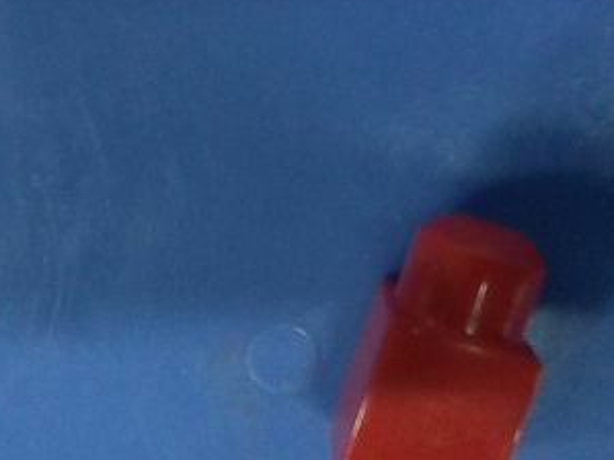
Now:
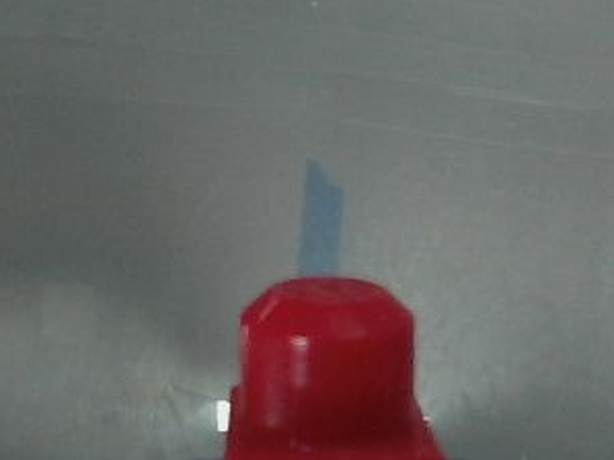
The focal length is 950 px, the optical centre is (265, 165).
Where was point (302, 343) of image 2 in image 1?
moved
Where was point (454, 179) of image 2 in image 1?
out of view
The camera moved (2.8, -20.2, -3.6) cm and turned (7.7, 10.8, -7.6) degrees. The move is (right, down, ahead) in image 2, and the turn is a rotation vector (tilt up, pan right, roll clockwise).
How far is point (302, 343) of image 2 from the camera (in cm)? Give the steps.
Match in image 1: it moved, so can't triangulate
Depth by eye ≈ 14.1 cm
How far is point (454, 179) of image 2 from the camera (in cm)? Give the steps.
Match in image 1: out of view, so can't triangulate
Depth by eye ≈ 24.1 cm
